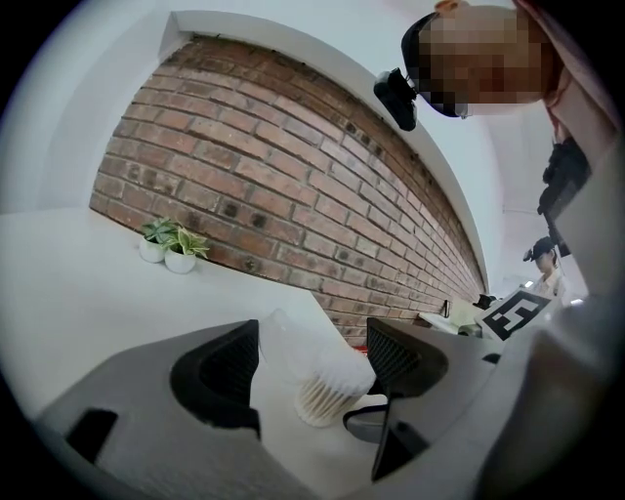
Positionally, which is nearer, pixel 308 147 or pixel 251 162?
pixel 251 162

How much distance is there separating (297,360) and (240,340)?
0.501 feet

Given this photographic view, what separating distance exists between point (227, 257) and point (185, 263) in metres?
0.136

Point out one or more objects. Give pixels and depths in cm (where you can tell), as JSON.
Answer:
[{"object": "swabs", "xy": [327, 395]}, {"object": "lid", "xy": [283, 342], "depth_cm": 20.2}]

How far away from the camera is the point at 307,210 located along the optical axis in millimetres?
419

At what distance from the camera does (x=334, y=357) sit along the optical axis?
20.5 cm

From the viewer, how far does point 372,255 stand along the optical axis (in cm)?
54.2

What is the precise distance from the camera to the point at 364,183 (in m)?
0.473

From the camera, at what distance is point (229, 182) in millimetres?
330

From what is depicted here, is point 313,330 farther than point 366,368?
Yes

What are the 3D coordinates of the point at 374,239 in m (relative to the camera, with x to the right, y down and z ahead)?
(0.228, -0.031, 0.531)

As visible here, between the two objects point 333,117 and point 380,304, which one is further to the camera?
point 380,304

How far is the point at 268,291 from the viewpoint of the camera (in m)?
0.346

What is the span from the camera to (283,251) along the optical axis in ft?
1.362

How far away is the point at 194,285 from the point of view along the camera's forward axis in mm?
226

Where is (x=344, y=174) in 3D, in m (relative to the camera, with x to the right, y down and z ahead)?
(0.097, -0.238, 0.440)

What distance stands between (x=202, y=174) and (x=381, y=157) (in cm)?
59.0

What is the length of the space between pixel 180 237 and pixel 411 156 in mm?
859
